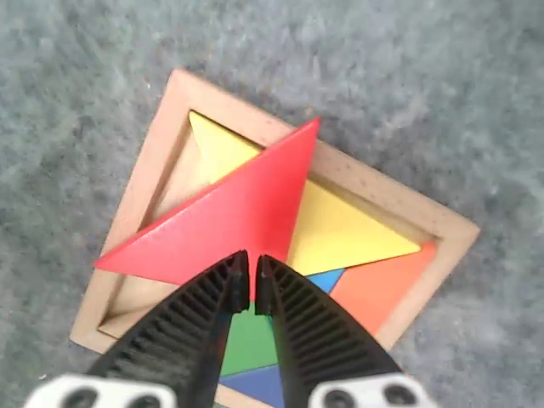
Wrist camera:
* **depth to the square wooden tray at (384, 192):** 0.14 m.
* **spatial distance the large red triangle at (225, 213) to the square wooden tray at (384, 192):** 0.06 m.
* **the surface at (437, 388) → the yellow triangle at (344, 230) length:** 0.09 m.
